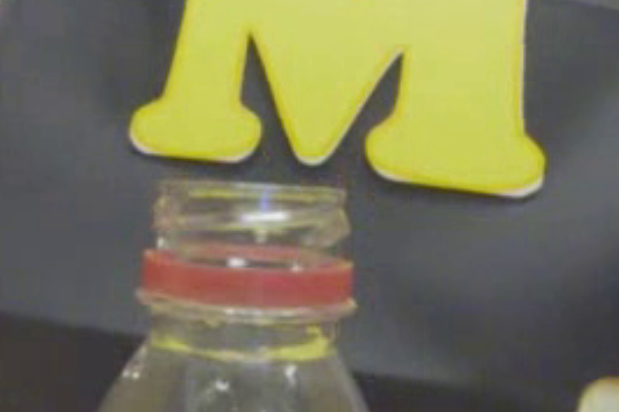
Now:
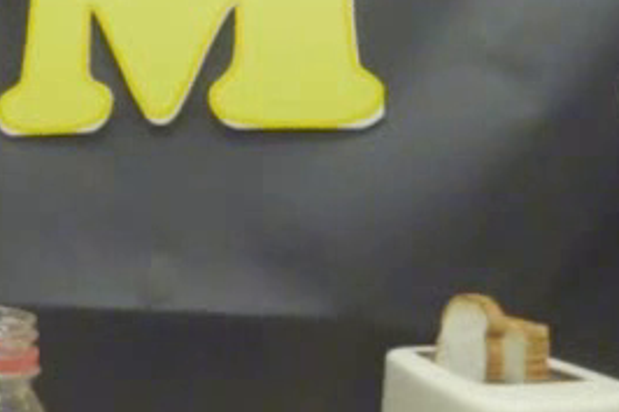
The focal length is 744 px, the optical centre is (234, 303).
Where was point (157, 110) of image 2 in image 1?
[308, 149]
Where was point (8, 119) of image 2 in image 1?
[143, 135]
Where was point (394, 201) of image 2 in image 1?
[537, 274]
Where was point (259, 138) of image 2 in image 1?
[411, 192]
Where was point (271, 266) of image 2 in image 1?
[407, 324]
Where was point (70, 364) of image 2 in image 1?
hidden
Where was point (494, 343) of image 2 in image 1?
out of view
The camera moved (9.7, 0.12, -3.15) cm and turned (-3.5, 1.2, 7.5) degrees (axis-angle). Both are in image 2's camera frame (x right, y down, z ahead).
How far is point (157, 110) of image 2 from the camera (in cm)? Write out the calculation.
Same point in image 1: (308, 149)
Lens distortion: too large to triangulate
Depth ≈ 64.2 cm
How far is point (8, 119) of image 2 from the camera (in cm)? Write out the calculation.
Same point in image 1: (143, 135)
Lens distortion: too large to triangulate
Depth ≈ 67.2 cm
